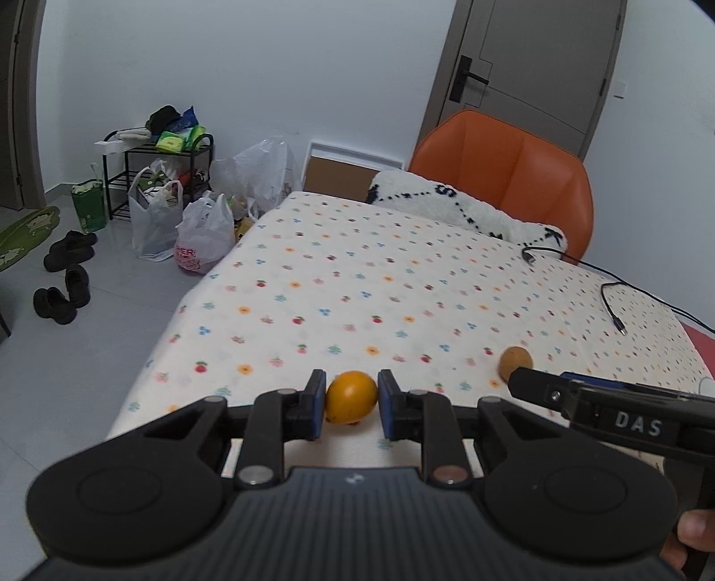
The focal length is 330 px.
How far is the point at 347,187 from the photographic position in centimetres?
148.1

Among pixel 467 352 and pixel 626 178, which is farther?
pixel 626 178

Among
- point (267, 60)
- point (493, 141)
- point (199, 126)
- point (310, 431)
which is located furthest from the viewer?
point (199, 126)

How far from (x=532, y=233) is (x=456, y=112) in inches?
38.42

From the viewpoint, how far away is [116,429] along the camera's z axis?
0.421 ft

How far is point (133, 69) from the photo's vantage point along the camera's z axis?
1.185 meters

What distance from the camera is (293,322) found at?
0.716 feet

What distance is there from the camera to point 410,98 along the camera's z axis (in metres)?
1.318

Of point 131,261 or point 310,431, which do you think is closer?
point 310,431

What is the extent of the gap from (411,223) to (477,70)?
1331 mm

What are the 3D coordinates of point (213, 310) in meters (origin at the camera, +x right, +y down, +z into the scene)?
(-0.094, 0.008, 0.209)

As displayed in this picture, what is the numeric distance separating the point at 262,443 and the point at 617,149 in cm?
176.9

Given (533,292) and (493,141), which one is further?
(493,141)

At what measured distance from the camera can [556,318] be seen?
11.68 inches

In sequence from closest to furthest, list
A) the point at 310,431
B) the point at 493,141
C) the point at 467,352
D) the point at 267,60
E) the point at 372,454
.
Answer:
the point at 310,431
the point at 372,454
the point at 467,352
the point at 493,141
the point at 267,60

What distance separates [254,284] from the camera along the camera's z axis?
0.239m

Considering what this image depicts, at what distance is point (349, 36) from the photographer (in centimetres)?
114.8

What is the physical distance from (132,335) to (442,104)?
5.367 ft

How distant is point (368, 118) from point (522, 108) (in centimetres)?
75.8

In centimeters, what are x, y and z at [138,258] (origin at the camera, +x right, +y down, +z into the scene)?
(-105.8, -19.5, 137.3)

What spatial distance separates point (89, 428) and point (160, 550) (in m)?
1.106

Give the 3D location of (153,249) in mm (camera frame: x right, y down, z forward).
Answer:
(-946, -235, 1355)

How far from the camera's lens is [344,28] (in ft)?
3.690
